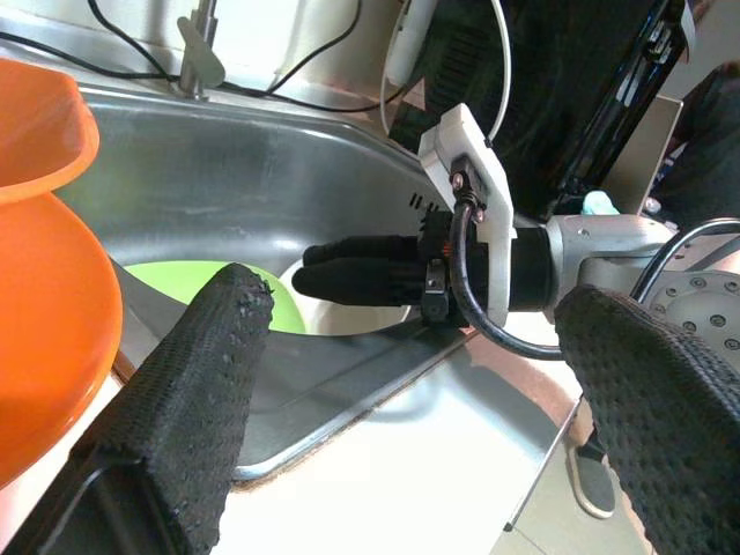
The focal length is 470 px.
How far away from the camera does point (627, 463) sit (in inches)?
3.08

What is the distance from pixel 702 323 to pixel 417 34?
0.614m

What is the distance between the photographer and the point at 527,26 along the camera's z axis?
58.1 centimetres

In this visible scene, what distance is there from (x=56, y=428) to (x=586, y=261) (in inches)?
8.53

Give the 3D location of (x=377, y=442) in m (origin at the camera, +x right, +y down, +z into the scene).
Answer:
(0.002, 0.072, 0.200)

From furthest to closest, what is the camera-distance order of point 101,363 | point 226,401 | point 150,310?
point 150,310 > point 101,363 > point 226,401

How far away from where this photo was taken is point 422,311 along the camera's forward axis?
0.244 metres

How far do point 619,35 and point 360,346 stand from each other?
54.0 centimetres

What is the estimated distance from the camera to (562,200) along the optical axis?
0.636 metres

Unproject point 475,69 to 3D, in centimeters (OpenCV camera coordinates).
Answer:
(13.8, -27.8, 61.9)

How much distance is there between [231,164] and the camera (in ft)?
1.803

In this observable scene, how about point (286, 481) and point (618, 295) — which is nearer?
point (618, 295)

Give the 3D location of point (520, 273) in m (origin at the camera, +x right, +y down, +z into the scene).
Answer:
(0.077, -0.002, 0.241)

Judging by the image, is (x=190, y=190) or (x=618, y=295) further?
(x=190, y=190)

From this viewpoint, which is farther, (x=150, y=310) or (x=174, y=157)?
(x=174, y=157)

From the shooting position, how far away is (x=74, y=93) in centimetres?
21.0

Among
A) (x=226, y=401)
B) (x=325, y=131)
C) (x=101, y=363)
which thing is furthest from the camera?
(x=325, y=131)

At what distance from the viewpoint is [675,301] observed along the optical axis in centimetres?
20.0

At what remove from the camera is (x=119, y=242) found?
46.5cm

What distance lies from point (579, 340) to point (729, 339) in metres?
0.160

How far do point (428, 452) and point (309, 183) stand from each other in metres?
0.495

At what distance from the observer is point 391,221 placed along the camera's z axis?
65.1cm
